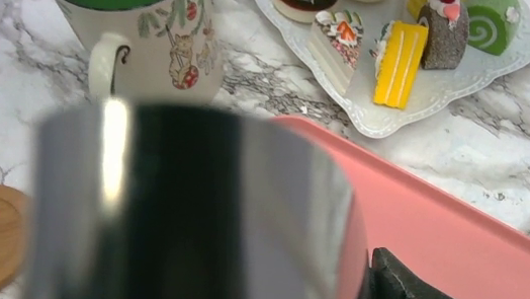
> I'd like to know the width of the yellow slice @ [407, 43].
3.1cm
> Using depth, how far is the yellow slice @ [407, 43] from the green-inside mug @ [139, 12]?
21.2cm
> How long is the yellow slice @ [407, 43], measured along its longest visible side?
7.1cm
